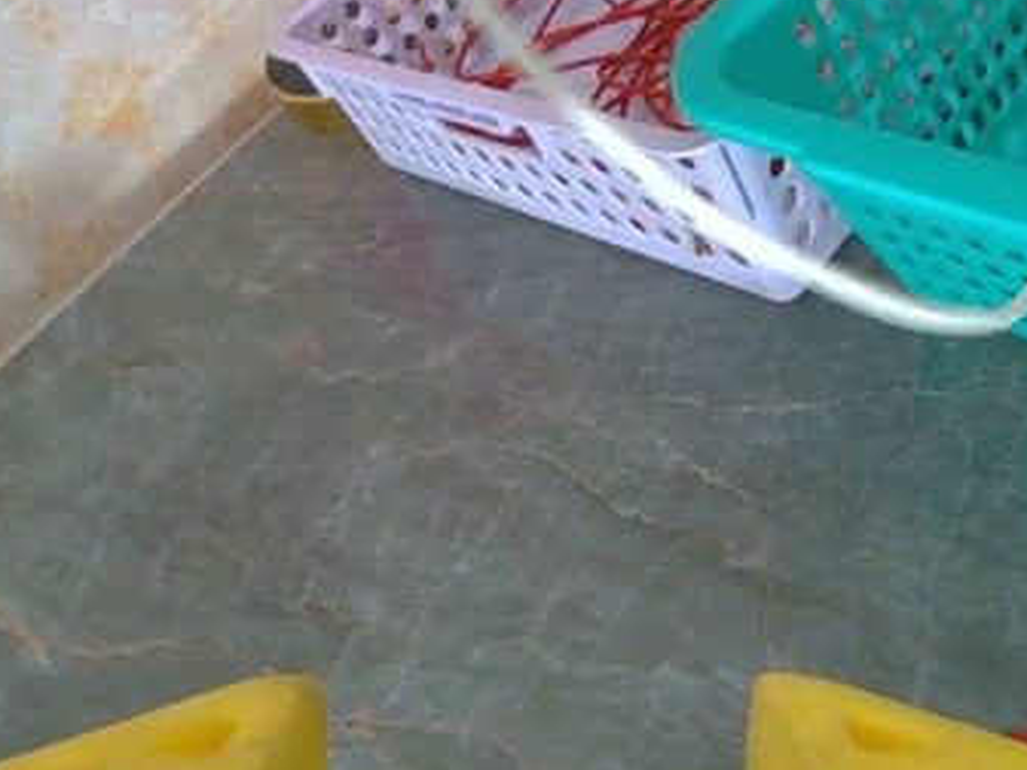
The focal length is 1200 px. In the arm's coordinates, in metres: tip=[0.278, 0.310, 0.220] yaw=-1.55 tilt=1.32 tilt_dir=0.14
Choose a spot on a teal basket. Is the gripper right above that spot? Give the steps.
Teal basket: at (967, 47)
Where the gripper would land: below the picture
Gap right in the picture ≈ 0.076 m
Gap up in the picture ≈ 0.279 m
Picture right, in the arm's axes = (cos(yaw), sin(yaw)) = (cos(-1.55), sin(-1.55)) = (0.021, -1.000)
Picture up, in the arm's axes = (-sin(yaw), cos(yaw)) = (1.000, 0.021)
Move = gap right * picture right + gap up * picture up = 0.076 * (0.021, -1.000) + 0.279 * (1.000, 0.021) = (0.281, -0.070) m
Target = tip + move = (0.278, 0.310) + (0.281, -0.070) = (0.559, 0.240) m
Length of the move = sqrt(0.281^2 + (-0.070)^2) = 0.290 m
Lined up (within 0.02 m)? 0.290 >= 0.02, so no
